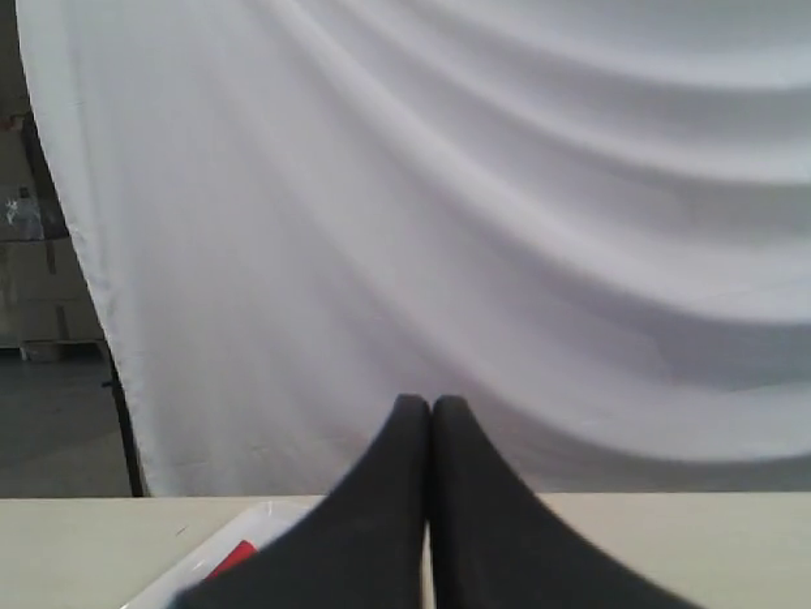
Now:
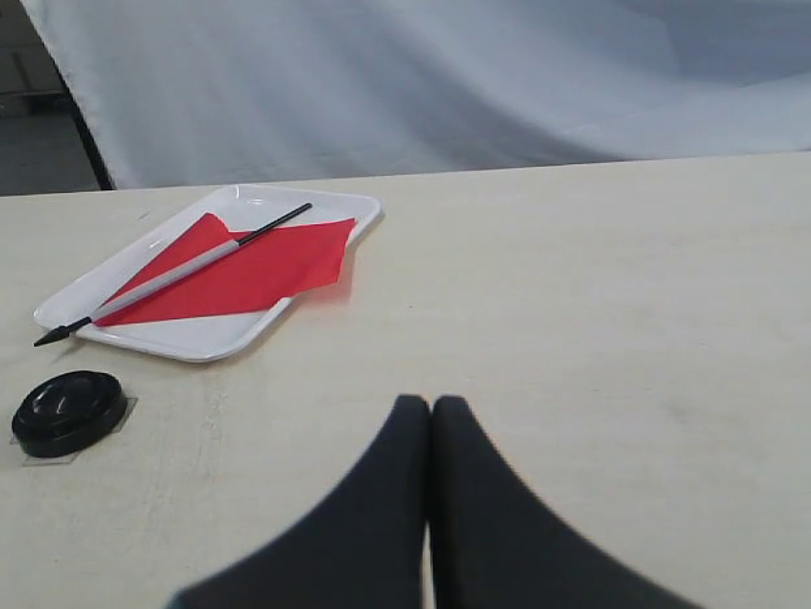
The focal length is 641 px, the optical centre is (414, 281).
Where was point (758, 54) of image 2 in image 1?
[737, 364]
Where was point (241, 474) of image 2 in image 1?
out of view
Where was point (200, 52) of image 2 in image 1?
[240, 345]
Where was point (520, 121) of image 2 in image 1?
[527, 415]
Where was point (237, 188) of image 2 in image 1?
[271, 505]
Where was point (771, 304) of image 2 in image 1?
out of view
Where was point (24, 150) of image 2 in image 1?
[47, 398]
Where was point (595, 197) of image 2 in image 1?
[599, 532]
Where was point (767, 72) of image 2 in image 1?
[748, 380]
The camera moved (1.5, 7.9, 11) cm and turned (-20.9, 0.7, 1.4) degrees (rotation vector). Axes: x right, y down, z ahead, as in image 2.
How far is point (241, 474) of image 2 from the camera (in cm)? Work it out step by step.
In image 1: out of view, so can't triangulate
Estimated depth: about 36.7 cm
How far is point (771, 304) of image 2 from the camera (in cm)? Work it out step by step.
In image 1: out of view, so can't triangulate
Estimated depth: about 44.9 cm
